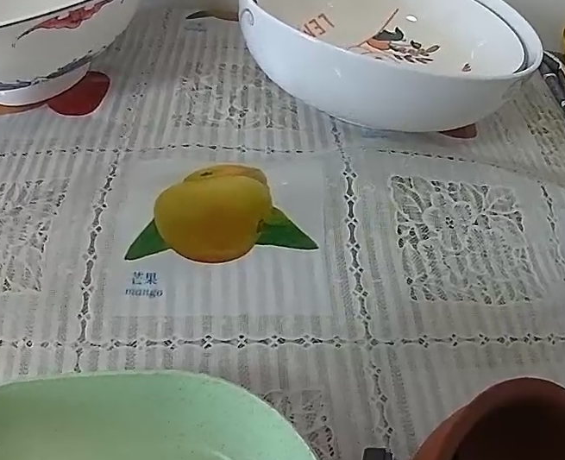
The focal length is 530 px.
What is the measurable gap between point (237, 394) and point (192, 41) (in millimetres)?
292

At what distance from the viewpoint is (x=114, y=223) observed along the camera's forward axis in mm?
247

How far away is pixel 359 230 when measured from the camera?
26.3cm

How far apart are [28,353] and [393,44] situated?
0.316 meters

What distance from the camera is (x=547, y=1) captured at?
1.386 feet

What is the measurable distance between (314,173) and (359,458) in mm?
150

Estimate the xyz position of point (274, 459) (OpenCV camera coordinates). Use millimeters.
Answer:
(-4, 71, 155)

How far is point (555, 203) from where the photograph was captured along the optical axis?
0.957ft

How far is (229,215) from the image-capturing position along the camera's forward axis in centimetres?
25.3

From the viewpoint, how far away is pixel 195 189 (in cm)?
26.1

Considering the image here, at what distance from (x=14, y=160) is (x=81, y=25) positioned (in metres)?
0.080

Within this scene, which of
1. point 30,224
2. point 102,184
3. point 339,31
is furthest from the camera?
point 339,31

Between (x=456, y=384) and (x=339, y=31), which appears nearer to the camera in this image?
(x=456, y=384)

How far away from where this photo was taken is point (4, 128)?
0.292 m

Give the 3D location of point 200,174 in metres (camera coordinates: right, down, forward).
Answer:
(-0.042, -0.029, 0.270)

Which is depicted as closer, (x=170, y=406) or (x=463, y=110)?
(x=170, y=406)

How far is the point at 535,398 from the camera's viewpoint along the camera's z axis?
0.353ft

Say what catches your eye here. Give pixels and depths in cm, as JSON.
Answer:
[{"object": "bench", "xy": [71, 215], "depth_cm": 24.9}]
